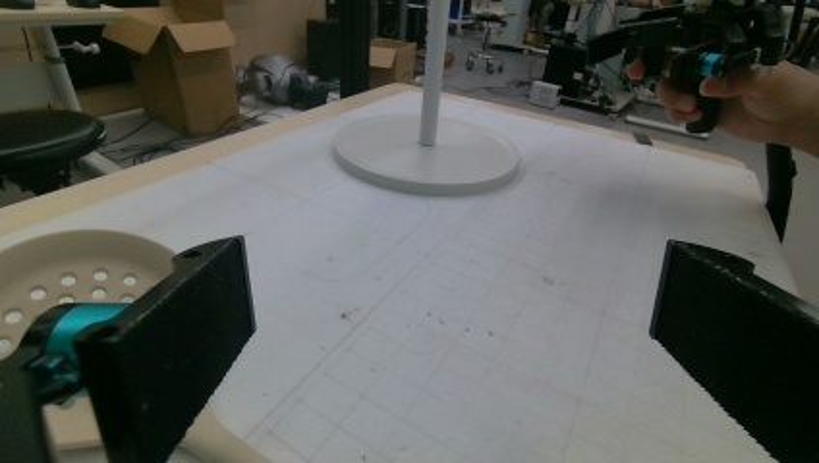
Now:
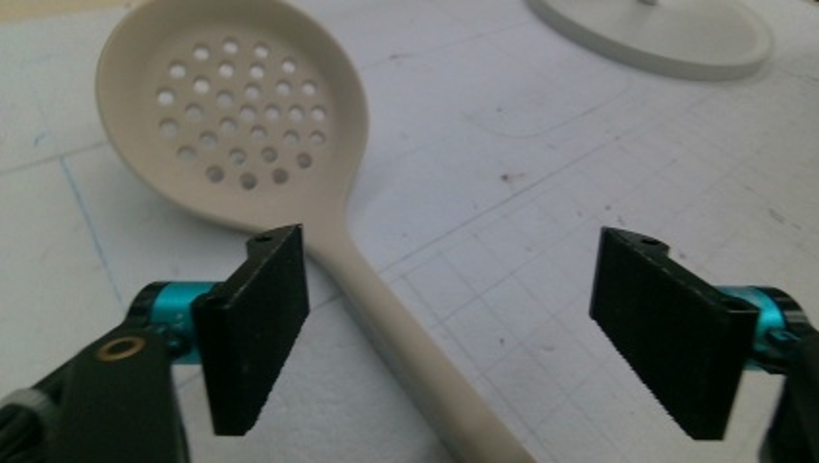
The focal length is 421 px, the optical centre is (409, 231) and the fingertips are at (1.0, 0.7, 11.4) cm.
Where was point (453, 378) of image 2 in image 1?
out of view
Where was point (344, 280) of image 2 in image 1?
[214, 459]
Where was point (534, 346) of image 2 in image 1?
[390, 451]
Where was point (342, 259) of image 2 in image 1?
[210, 440]
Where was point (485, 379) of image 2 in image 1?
out of view
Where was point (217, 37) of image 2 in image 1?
[53, 276]
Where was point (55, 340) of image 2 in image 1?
out of view
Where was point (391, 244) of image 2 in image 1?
[253, 406]
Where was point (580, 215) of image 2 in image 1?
[409, 327]
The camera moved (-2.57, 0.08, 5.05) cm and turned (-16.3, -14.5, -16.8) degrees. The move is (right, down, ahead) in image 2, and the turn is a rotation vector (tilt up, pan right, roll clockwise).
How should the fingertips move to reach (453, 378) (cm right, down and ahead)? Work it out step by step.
Match in image 1: out of view, so can't triangulate
Depth ≈ 14.5 cm
Right of the camera = (x - centre x) × depth / focal length = (453 - 409) × 14.5 / 421 = 1.5 cm
Down from the camera = (y - centre y) × depth / focal length = (378 - 231) × 14.5 / 421 = 5.1 cm
Offset = (right, down, depth) - fingertips = (1.5, 5.1, 14.5) - (1.0, 0.7, 11.4) = (0.5, 4.4, 3.1) cm
Between the fingers? no
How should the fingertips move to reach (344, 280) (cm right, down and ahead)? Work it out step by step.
Match in image 1: (214, 459)
Lens distortion: small, but the shift is too small to rely on once the turn is undone
Depth ≈ 16.4 cm
Right of the camera = (x - centre x) × depth / focal length = (344 - 409) × 16.4 / 421 = -2.5 cm
Down from the camera = (y - centre y) × depth / focal length = (280 - 231) × 16.4 / 421 = 1.9 cm
Offset = (right, down, depth) - fingertips = (-2.5, 1.9, 16.4) - (1.0, 0.7, 11.4) = (-3.5, 1.2, 5.0) cm
Between the fingers? no
